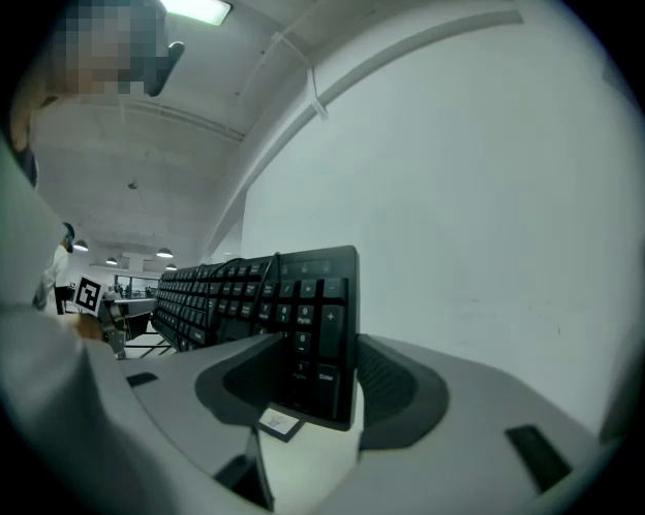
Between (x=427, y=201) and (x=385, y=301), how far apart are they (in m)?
0.279

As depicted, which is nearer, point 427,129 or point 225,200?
point 427,129

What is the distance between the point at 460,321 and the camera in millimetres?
255

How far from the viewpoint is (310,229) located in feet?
2.072

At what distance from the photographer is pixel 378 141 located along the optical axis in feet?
1.443

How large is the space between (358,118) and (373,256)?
0.584 m

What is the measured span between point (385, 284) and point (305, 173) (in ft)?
2.079

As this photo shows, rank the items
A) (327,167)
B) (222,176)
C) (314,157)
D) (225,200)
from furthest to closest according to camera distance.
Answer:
(222,176)
(225,200)
(314,157)
(327,167)

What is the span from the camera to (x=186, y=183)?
2.898m

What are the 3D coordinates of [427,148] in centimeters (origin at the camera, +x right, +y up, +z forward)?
(29.1, 30.4, 33.0)

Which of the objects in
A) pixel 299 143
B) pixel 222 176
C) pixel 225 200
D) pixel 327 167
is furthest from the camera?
pixel 222 176

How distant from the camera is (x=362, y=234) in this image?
0.459 metres

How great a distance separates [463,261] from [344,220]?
36.2cm

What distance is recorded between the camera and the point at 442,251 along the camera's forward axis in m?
0.303

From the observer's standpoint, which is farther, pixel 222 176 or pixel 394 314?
pixel 222 176

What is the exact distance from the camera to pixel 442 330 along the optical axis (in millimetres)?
277

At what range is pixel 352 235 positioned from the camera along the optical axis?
1.584 ft

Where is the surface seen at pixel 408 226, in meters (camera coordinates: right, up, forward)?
(0.221, 0.079, 0.364)

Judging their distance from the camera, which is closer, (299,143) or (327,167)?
(327,167)

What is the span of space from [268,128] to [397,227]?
1.672 meters

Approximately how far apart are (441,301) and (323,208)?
495mm

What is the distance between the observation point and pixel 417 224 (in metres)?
0.349

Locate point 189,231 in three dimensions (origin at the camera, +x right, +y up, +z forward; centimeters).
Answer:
(-531.2, 103.5, 504.9)
